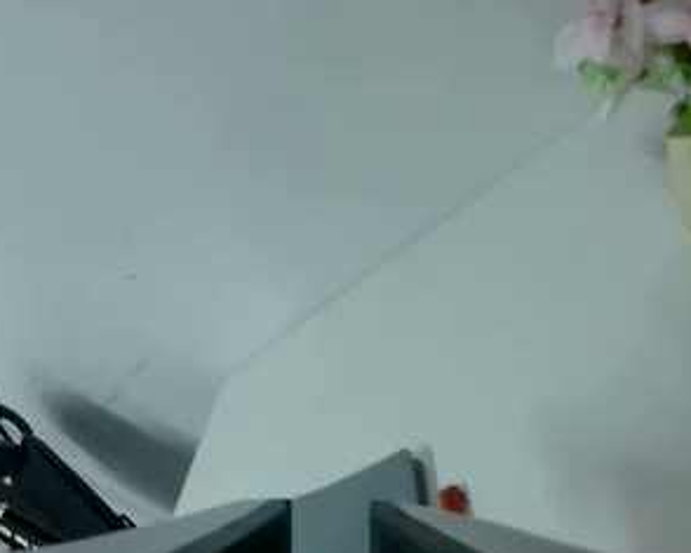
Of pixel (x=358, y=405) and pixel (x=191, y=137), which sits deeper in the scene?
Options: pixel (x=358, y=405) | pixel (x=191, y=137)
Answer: pixel (x=191, y=137)
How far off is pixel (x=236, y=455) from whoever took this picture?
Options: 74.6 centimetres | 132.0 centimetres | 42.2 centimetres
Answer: 42.2 centimetres
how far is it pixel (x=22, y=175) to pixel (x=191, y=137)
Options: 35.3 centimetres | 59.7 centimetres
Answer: 35.3 centimetres
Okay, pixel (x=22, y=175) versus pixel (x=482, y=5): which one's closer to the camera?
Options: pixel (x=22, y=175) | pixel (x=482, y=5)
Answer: pixel (x=482, y=5)
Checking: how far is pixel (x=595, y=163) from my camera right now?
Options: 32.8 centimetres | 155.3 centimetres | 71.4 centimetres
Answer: 32.8 centimetres
